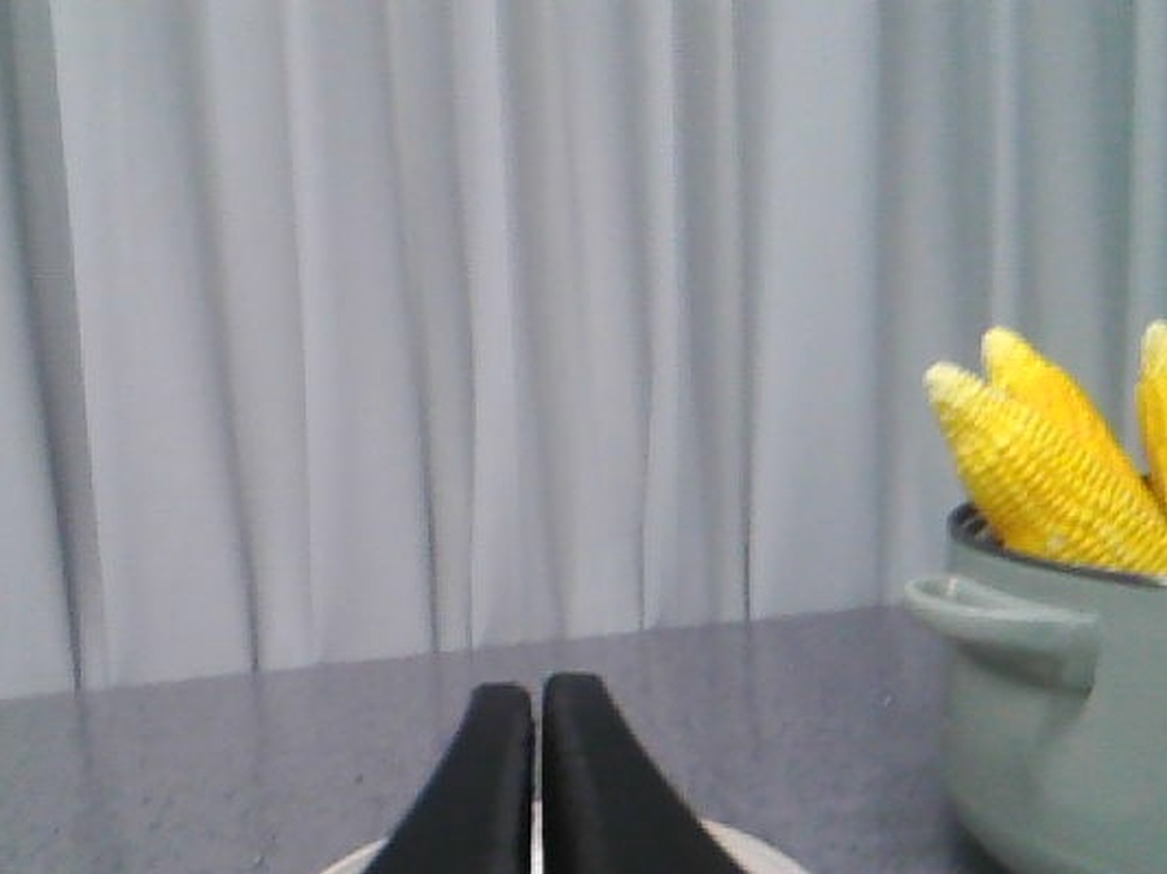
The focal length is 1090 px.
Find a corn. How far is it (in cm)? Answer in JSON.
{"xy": [1052, 501], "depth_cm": 39.5}
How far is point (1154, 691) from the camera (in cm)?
34.7
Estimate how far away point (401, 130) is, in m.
0.780
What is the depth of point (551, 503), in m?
0.819
